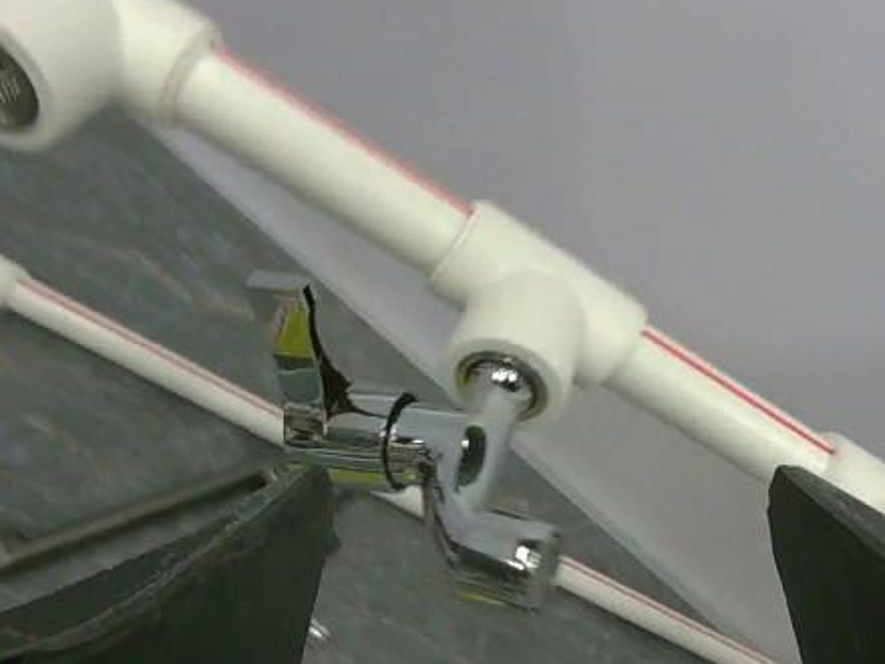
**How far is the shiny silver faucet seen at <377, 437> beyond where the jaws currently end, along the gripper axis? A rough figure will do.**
roughly 0.04 m

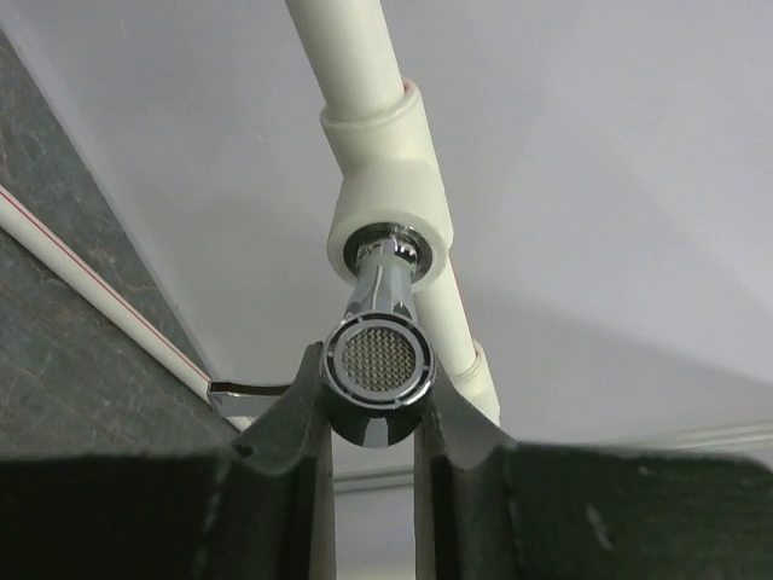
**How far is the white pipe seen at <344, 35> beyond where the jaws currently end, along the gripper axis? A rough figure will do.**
roughly 0.05 m

